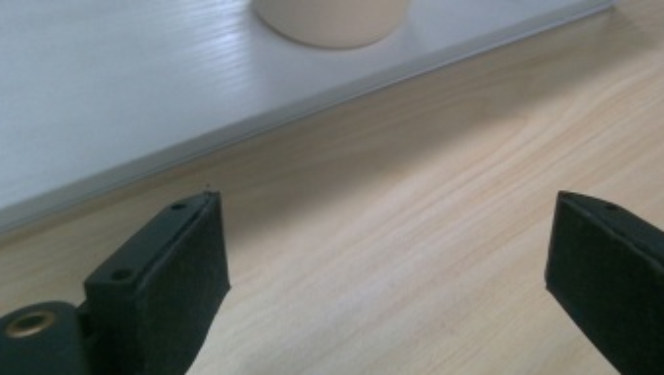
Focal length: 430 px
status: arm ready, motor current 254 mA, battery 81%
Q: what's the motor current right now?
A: the motor current is 254 mA.
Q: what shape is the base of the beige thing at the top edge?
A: round
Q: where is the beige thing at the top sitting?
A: on the white board
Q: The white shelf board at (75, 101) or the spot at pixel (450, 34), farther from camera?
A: spot at pixel (450, 34)
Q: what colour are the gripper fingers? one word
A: black
